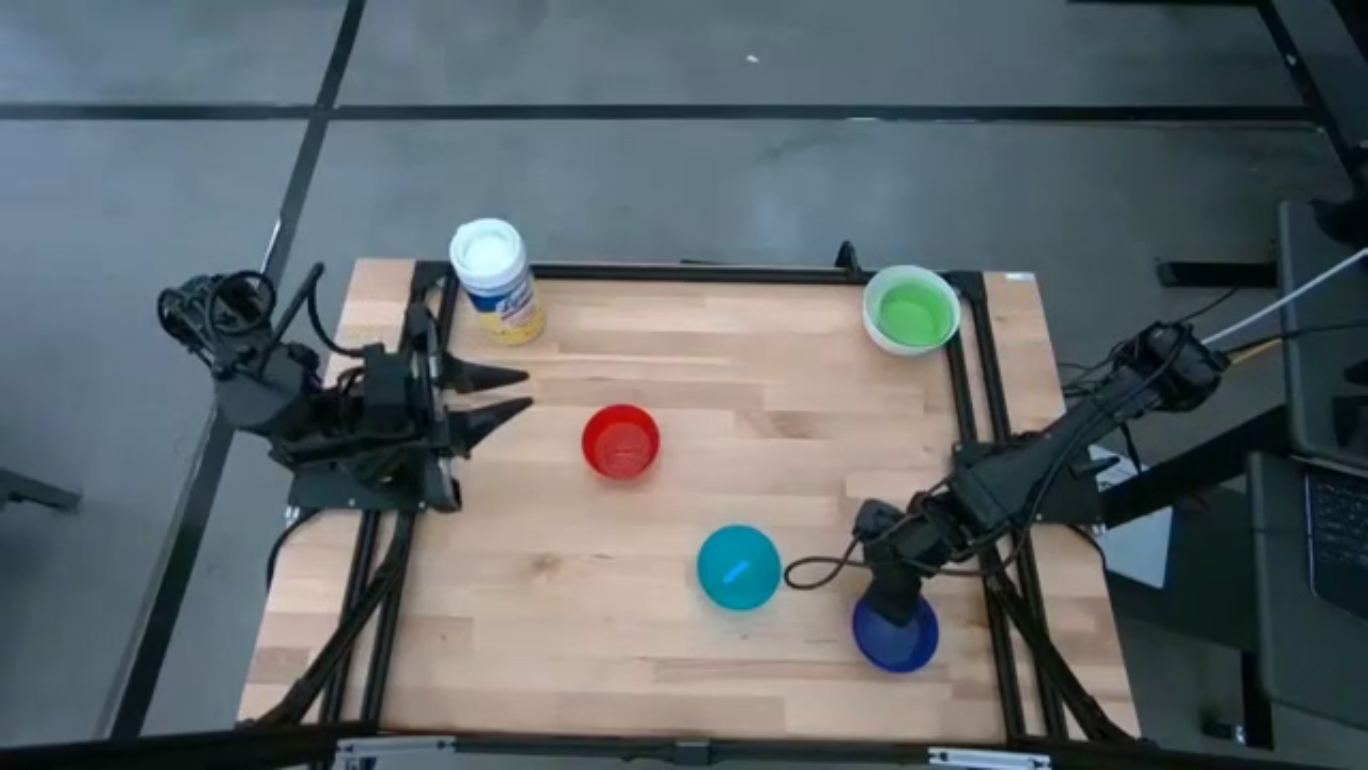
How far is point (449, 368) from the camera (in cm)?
58.4
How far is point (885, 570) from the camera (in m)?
0.752
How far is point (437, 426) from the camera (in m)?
0.569
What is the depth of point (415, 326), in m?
0.587
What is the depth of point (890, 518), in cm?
85.5
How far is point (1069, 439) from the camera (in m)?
0.688
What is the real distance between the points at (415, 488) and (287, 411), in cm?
11.0
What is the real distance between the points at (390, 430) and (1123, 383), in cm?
68.3
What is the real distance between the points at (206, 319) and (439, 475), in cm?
31.2
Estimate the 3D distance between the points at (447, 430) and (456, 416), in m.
0.017
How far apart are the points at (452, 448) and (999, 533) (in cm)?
55.0
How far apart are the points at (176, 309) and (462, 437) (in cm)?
33.9
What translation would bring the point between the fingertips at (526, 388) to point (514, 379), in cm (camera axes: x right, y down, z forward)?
-1.2, -0.8, 0.1
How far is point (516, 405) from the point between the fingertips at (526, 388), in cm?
2.0
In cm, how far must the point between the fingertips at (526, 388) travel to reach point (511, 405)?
2.2
